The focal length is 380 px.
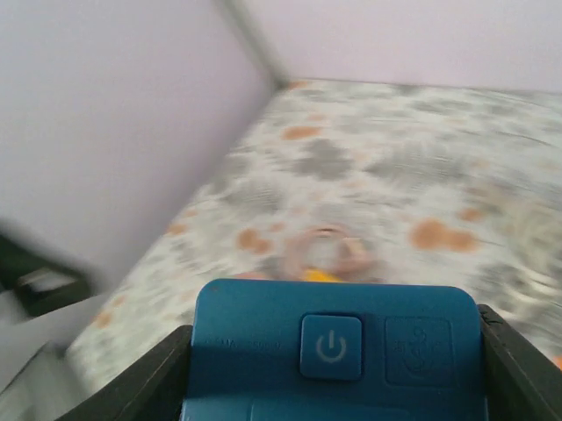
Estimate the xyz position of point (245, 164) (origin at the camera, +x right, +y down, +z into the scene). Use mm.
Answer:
(-69, -91, 752)

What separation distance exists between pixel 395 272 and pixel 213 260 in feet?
1.015

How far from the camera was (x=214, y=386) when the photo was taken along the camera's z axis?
76 millimetres

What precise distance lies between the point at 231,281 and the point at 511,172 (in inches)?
19.04

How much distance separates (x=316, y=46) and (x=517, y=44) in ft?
1.185

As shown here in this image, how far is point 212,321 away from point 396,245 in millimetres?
430

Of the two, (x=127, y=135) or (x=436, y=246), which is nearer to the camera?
(x=436, y=246)

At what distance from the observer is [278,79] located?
88.1cm

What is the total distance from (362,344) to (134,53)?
732 millimetres

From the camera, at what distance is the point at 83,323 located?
2.499 feet

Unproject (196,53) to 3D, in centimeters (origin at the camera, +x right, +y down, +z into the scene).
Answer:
(-16.6, -30.9, 75.5)

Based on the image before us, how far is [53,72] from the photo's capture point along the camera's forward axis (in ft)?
2.008

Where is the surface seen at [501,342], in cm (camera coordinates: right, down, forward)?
(4.4, 2.6, 7.1)

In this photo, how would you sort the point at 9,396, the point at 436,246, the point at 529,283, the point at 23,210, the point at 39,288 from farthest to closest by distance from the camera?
the point at 9,396 > the point at 23,210 > the point at 436,246 > the point at 529,283 > the point at 39,288

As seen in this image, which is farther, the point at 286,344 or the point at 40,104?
the point at 40,104

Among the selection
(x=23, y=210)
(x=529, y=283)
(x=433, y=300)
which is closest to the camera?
(x=433, y=300)

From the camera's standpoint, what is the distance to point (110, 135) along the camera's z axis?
693 mm

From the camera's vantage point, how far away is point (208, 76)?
785mm

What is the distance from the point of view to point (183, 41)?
0.731m

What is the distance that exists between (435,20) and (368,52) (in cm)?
14.9

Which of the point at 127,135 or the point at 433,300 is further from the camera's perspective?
the point at 127,135

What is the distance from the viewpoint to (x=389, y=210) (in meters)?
0.515

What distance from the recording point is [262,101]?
2.920ft
